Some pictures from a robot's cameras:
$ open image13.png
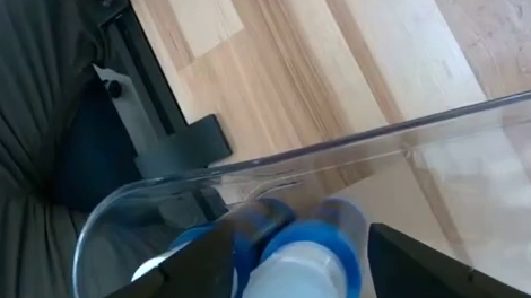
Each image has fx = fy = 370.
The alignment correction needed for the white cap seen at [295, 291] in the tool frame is 0.1 inches left and 0.2 inches down.
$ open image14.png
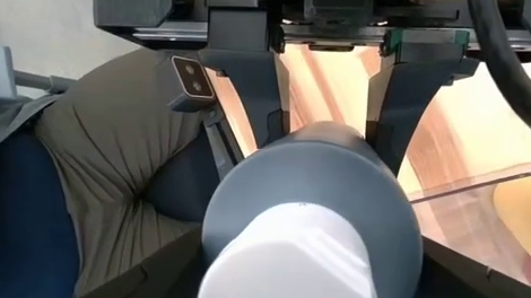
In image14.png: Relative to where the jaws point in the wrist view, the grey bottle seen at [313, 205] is 0.9 inches up.
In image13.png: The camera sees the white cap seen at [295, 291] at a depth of 3.6 inches.
